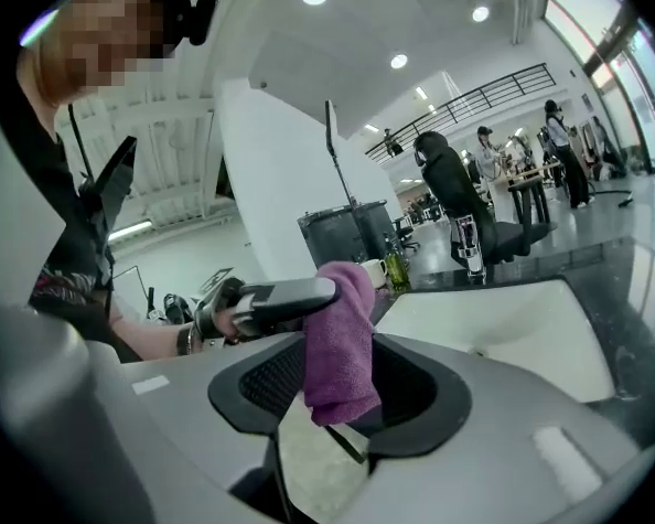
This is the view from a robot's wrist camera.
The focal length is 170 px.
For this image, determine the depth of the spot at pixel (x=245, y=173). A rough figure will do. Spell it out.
Forty inches.
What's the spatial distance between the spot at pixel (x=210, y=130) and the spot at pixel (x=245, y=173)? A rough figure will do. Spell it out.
Forty-four inches.
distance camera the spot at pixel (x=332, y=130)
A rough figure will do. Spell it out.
Forty inches.
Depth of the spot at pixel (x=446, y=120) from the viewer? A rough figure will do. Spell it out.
One hundred forty inches.
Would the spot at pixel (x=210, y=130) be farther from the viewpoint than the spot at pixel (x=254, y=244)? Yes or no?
Yes.
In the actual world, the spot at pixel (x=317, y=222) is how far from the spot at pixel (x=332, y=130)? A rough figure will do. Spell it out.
Twenty-eight inches.
